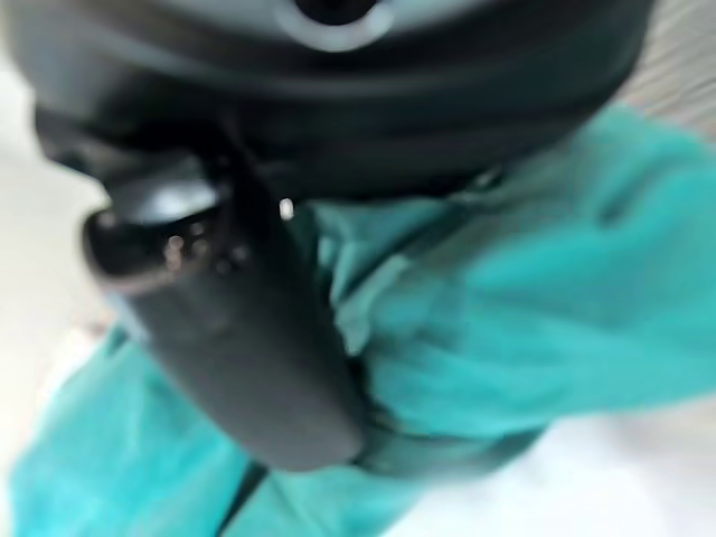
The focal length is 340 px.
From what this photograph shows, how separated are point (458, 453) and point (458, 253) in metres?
0.065

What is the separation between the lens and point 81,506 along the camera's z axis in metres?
0.109

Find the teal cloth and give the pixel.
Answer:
(536, 314)

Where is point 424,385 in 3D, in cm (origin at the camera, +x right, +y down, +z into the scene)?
(1.8, 2.8, 8.9)

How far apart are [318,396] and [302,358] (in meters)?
0.012

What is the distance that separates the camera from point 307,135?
2.40 inches

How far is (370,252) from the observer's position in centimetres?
8.8

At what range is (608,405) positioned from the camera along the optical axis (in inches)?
3.57

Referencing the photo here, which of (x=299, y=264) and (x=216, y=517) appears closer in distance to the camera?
(x=299, y=264)

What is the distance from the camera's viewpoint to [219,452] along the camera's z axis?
0.329 feet

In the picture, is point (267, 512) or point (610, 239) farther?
point (267, 512)

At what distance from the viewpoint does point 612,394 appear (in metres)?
0.089

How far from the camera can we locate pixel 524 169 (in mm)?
79

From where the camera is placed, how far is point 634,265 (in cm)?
7.9

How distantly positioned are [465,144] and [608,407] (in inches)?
3.18

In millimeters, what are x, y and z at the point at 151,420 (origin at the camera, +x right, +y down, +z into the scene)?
(-61, 41, 100)

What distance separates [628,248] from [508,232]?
2.8 centimetres
